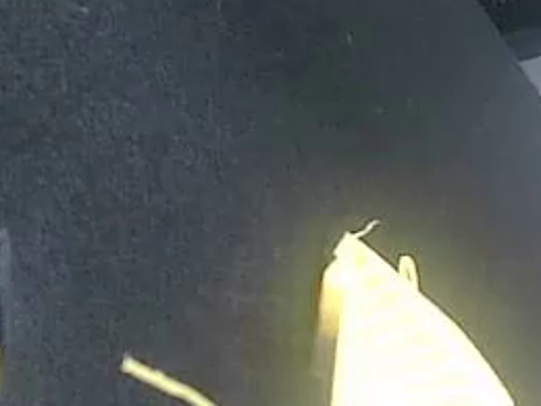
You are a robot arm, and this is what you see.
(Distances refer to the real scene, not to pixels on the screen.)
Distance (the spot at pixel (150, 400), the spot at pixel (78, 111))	74 mm
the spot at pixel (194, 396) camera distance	233 mm
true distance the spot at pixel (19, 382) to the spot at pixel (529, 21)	351 mm
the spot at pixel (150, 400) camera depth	223 mm
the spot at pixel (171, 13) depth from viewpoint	278 mm
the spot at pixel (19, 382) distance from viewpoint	200 mm
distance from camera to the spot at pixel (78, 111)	238 mm
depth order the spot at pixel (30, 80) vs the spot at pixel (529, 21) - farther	the spot at pixel (529, 21)
